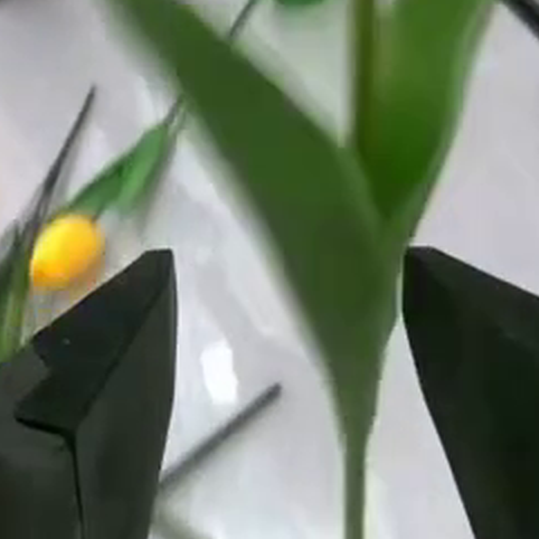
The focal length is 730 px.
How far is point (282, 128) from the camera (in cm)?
11.2
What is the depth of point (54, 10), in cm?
68.8
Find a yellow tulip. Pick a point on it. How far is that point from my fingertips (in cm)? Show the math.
Where the fingertips would meet: at (285, 291), depth: about 11.0 cm
Yellow tulip: at (65, 258), depth: about 41.1 cm
Ahead = object depth - fingertip depth = 41.1 - 11.0 = 30.1 cm
Right of the fingertips: about -9.6 cm
Down from the fingertips: about 3.4 cm
Distance = sqrt(ahead^2 + right^2 + down^2) = sqrt(30.1^2 + (-9.6)^2 + 3.4^2) = 31.8 cm
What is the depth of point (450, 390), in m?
0.088
